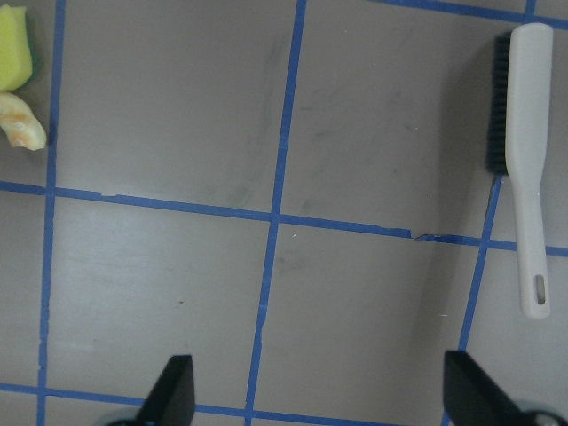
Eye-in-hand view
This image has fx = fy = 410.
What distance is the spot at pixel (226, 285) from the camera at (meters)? about 0.467 meters
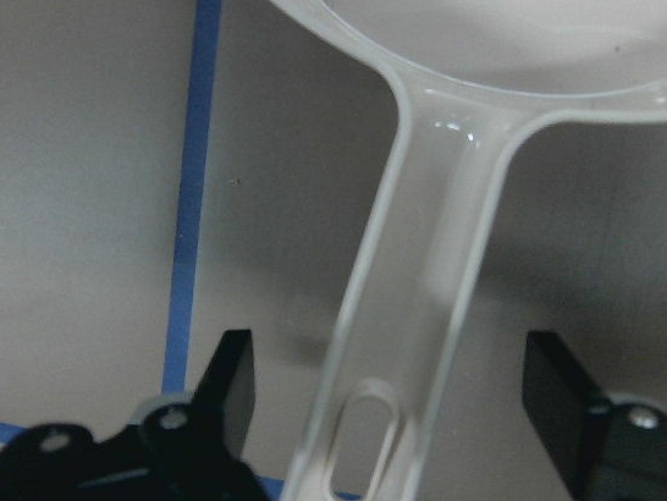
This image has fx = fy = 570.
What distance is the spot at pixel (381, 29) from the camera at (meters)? about 0.206 meters
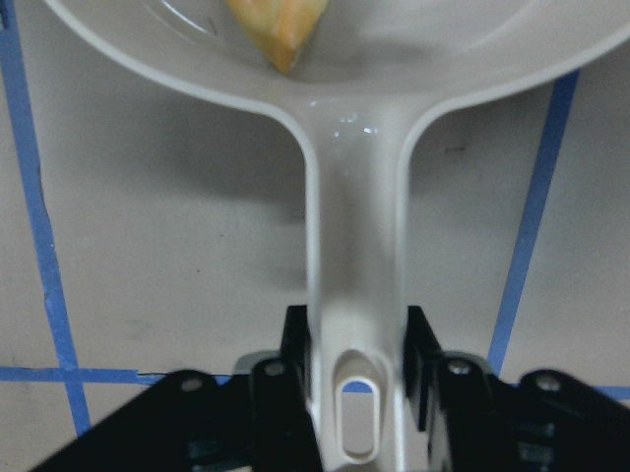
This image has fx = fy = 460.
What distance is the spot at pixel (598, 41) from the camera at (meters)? about 0.141 meters
